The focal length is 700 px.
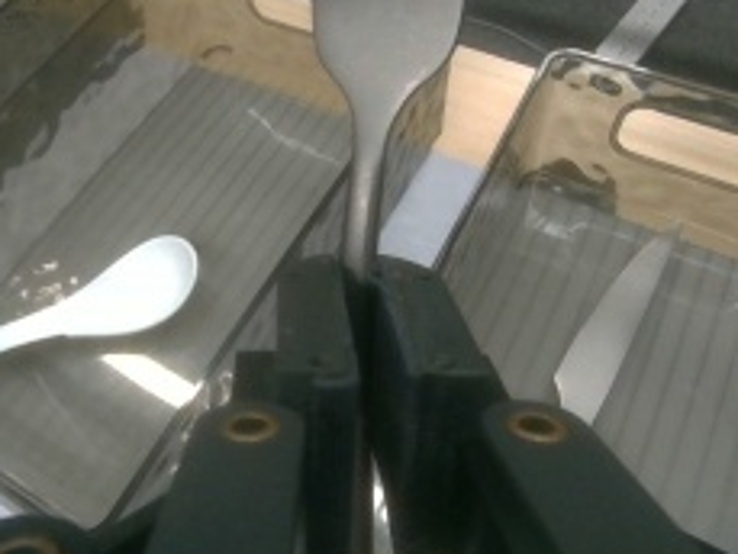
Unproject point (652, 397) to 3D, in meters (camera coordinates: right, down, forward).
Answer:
(0.114, 0.049, 0.299)

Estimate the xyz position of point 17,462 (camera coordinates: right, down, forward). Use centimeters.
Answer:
(-14.7, 7.8, 28.0)

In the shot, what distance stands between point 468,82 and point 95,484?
0.276 m

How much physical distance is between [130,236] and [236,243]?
54mm

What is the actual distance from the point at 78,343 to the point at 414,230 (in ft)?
0.541

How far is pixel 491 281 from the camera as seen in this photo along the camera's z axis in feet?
1.068

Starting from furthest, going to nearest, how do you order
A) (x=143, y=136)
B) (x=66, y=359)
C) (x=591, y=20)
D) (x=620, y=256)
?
(x=591, y=20) → (x=143, y=136) → (x=620, y=256) → (x=66, y=359)

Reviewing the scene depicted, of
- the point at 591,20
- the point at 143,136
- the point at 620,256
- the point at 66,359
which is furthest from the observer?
the point at 591,20

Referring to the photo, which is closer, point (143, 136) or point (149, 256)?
point (149, 256)

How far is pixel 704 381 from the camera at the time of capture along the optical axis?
302 millimetres

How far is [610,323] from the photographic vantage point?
31.3 cm

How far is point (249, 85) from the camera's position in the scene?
15.30 inches

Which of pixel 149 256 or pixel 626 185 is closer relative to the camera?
pixel 149 256

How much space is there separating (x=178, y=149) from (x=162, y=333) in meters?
0.108

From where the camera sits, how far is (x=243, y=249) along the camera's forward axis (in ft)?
1.093

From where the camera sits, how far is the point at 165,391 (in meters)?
0.297

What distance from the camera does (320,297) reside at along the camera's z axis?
0.269 feet

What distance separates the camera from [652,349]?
0.309m

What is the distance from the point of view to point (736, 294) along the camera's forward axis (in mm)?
323

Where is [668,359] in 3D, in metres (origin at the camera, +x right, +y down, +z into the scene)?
(0.124, 0.034, 0.308)

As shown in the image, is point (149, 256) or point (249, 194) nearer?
point (149, 256)

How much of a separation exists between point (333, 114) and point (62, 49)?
0.466ft

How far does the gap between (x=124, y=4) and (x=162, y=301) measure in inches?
5.95
